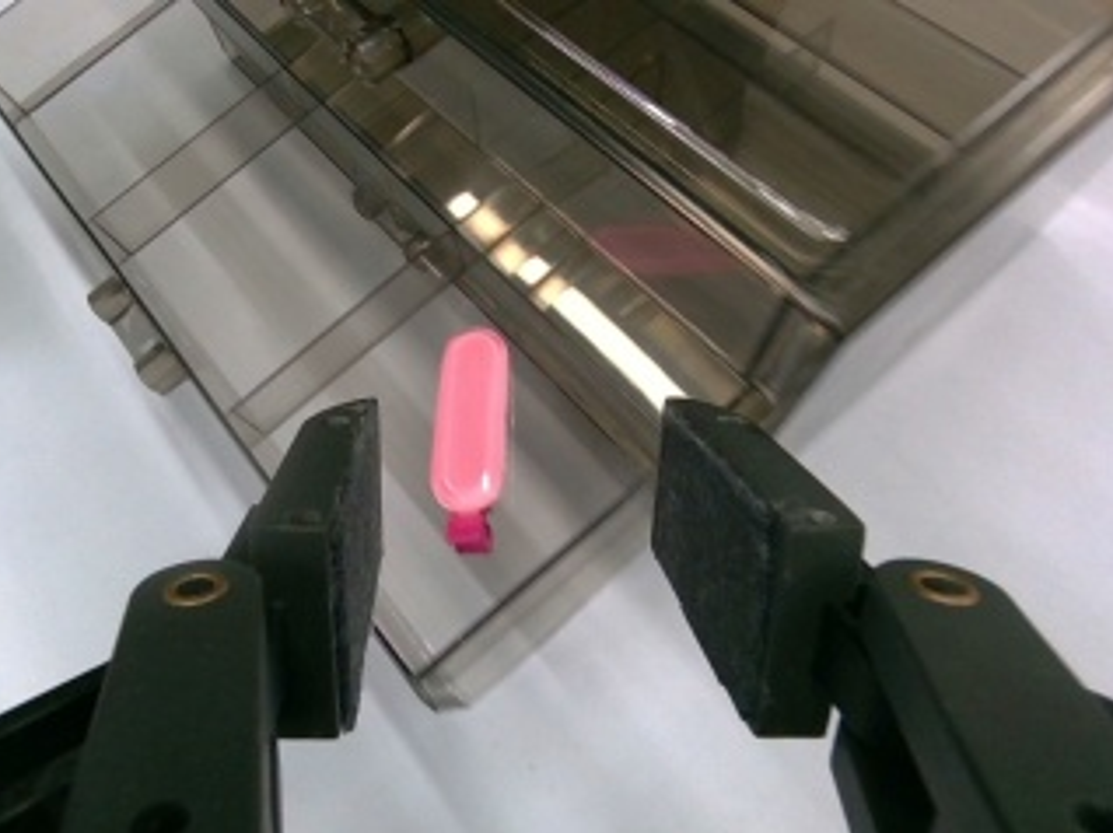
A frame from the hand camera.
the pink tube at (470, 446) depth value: 15.9 cm
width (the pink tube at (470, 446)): 1.5 cm
